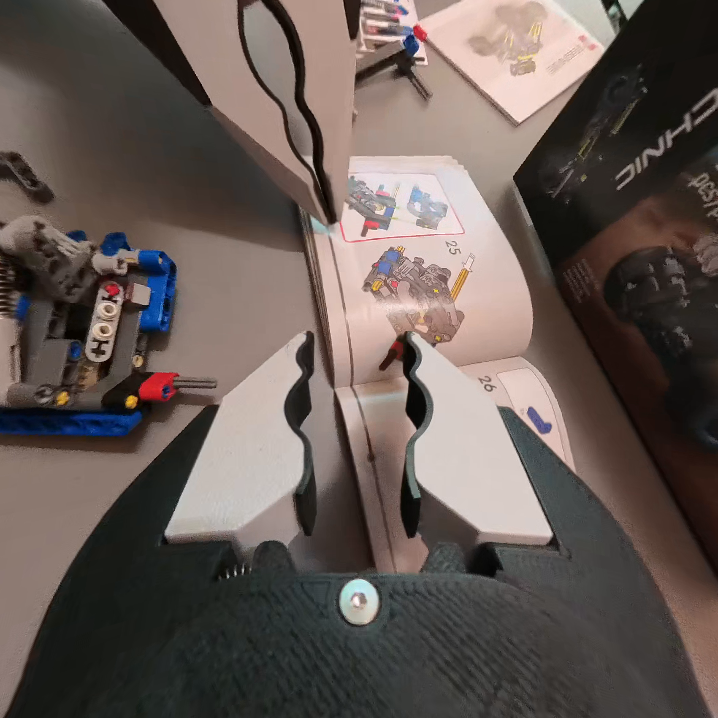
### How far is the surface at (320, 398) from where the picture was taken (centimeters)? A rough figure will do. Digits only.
16

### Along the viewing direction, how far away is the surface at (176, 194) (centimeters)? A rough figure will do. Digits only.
17

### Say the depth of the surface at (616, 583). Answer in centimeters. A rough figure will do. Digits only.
5

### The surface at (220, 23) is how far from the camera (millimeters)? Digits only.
113

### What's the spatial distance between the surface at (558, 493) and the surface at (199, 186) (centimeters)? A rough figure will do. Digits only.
20

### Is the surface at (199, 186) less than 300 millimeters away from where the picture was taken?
Yes.

